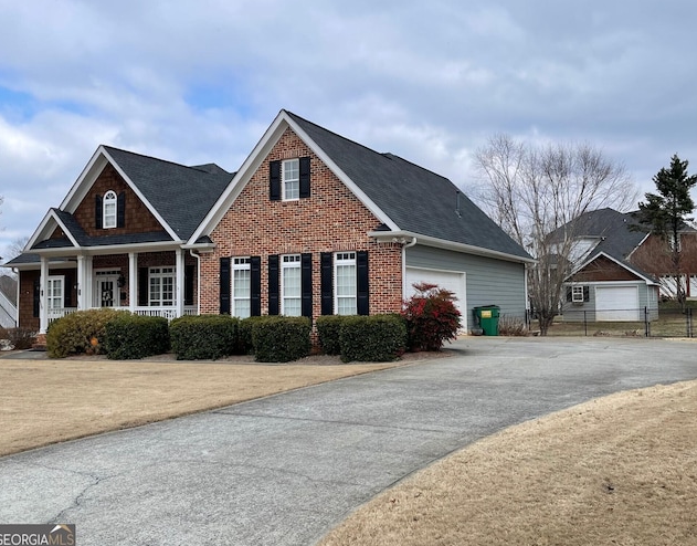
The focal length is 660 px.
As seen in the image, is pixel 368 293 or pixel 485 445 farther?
pixel 368 293

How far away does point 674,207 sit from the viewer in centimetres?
4316

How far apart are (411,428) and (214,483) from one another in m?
2.88

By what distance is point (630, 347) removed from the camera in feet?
61.8

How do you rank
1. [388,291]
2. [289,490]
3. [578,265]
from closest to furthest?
[289,490] → [388,291] → [578,265]

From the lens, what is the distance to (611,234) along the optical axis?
47.7 m

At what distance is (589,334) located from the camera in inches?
1033

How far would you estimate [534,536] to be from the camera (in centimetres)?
457

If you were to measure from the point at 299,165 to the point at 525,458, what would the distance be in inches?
587

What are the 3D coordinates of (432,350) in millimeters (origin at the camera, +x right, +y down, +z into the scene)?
(2226, 2065, 17563)

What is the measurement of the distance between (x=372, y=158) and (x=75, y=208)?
11824 mm

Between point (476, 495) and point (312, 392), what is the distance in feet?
20.0

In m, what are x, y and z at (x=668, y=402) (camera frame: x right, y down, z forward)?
(4.41, 1.79, 9.13)

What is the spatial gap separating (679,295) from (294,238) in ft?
100.0

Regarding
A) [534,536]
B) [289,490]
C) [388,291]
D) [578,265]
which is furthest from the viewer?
[578,265]

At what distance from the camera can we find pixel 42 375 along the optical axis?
15.3 meters

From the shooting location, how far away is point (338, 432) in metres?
8.09

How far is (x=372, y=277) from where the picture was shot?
18705 mm

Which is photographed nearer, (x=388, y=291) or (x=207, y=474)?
(x=207, y=474)

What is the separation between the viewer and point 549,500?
523cm

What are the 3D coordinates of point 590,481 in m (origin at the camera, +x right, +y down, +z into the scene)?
(2.06, 1.78, 5.65)

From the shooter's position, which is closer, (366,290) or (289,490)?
(289,490)

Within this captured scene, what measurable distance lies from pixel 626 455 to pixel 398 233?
12072mm
